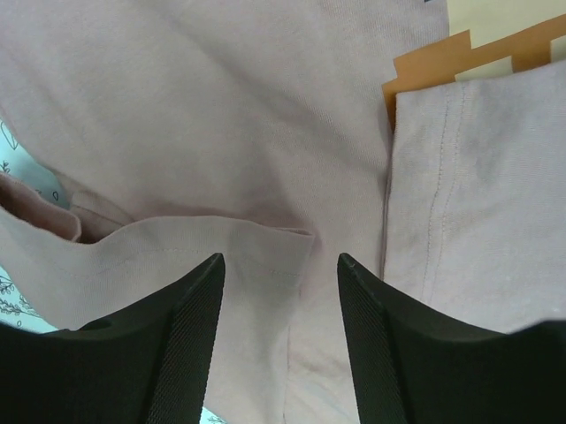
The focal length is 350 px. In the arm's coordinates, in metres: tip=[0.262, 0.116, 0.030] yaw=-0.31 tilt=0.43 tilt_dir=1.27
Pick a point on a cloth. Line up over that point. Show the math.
Cloth: pixel (201, 128)
Where the gripper would land: (280, 246)
Offset right in the image ≈ -0.032 m
Offset up in the image ≈ 0.053 m
Image right, in the arm's axes = (cos(yaw), sin(yaw)) = (cos(-0.31), sin(-0.31)) = (0.952, -0.305)
Image up, in the arm's axes = (-sin(yaw), cos(yaw)) = (0.305, 0.952)
Move = offset right × image right + offset up × image up = -0.032 × (0.952, -0.305) + 0.053 × (0.305, 0.952) = (-0.014, 0.060) m
Target = tip + move = (0.262, 0.116) + (-0.014, 0.060) = (0.248, 0.176) m
Length of the move = √((-0.014)² + 0.060²) = 0.062 m
Lined up to begin with (within 0.02 m)? 0.062 ≥ 0.02, so no
